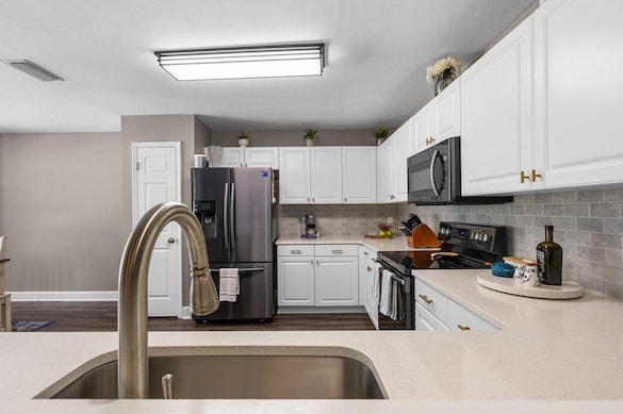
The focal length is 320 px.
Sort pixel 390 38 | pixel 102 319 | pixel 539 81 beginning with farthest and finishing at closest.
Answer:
pixel 102 319, pixel 390 38, pixel 539 81

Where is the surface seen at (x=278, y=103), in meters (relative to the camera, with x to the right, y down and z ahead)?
(-0.34, -1.06, 3.25)

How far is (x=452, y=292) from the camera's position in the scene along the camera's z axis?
146 cm

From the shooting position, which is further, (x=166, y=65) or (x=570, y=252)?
(x=166, y=65)

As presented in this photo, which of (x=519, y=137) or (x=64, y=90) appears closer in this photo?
(x=519, y=137)

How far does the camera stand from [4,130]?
167 inches

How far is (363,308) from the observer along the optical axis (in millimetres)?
3766

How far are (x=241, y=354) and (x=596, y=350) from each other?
35.7 inches

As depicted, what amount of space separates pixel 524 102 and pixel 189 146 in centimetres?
321

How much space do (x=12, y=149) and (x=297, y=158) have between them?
406 cm

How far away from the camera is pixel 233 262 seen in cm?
343

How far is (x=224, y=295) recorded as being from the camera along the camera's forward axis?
3352 mm

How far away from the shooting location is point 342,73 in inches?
101

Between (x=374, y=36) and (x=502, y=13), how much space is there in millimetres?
713

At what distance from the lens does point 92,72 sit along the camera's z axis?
98.2 inches

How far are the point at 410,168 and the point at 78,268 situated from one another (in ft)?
15.0

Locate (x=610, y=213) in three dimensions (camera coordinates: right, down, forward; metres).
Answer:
(1.24, 0.03, 1.34)

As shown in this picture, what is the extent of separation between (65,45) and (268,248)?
2.37 metres

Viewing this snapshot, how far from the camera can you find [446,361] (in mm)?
721

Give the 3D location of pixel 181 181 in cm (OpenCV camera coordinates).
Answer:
(-148, -29, 361)

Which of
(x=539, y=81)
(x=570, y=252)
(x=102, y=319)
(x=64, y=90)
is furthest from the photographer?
(x=102, y=319)

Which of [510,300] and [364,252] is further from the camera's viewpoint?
[364,252]

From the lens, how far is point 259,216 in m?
3.46
